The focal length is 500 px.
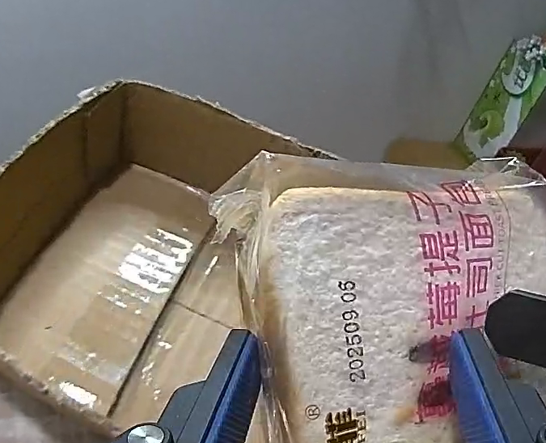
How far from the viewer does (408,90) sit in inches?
30.62

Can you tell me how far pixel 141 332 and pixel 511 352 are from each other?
16.9 centimetres

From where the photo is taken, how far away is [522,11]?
69.5 cm

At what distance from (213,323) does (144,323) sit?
3.6 centimetres

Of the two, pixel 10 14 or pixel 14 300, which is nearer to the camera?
pixel 14 300

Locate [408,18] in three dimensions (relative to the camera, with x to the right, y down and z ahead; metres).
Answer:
(0.191, -0.299, 0.670)

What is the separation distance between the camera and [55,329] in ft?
0.72

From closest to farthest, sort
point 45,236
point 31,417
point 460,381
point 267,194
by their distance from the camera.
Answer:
point 460,381, point 267,194, point 31,417, point 45,236

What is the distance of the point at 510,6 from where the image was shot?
0.68 metres

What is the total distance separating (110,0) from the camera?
0.54m

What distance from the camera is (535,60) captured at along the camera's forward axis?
2.293ft

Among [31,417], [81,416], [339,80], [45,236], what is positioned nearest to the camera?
[81,416]

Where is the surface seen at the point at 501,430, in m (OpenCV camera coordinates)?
(0.039, 0.038, 0.076)

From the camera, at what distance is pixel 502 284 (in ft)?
0.44

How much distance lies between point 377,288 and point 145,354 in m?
0.15

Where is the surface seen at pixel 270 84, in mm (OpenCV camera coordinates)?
(-7, -197, 701)

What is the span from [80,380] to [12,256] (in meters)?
0.07

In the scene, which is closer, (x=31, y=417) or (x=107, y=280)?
(x=31, y=417)

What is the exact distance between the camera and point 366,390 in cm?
11.1

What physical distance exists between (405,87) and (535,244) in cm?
67.7

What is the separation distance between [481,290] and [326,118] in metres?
0.68

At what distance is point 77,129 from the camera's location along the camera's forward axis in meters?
0.25

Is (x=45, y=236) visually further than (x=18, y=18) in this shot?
No
